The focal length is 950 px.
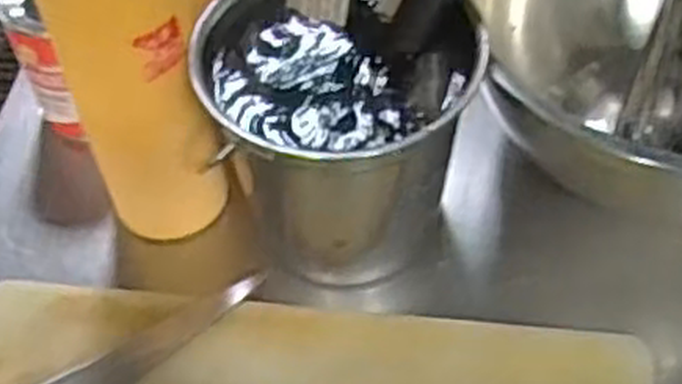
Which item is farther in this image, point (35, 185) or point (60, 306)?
point (35, 185)

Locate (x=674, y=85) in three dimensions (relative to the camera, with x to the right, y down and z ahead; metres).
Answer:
(0.222, -0.071, 0.646)

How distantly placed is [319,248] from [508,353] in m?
0.13

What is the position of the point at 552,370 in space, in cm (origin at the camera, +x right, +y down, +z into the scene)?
(11.6, 9.8, 52.4)

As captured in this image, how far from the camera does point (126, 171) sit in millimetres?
590

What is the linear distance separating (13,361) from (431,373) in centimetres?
24.8

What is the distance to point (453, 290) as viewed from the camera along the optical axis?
0.61 m

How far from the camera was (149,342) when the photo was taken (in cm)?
57.1

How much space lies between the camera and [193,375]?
554 millimetres

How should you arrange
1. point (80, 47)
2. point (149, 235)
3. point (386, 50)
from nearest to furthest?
point (80, 47)
point (386, 50)
point (149, 235)

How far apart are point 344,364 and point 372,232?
0.08m

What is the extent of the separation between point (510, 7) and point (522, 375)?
0.24 m

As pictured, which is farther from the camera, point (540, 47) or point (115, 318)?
point (540, 47)

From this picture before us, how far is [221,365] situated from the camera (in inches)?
21.97

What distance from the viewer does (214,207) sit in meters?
0.64

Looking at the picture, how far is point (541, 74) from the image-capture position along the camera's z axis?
0.66 m

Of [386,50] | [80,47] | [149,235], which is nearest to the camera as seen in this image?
[80,47]

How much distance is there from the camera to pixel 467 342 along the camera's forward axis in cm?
54.5

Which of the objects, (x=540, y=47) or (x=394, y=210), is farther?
(x=540, y=47)

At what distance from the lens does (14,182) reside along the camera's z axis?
0.67 metres

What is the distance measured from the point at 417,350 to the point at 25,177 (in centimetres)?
31.1

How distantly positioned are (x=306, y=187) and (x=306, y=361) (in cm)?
10.3

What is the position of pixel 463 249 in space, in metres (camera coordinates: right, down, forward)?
(0.078, 0.037, 0.611)
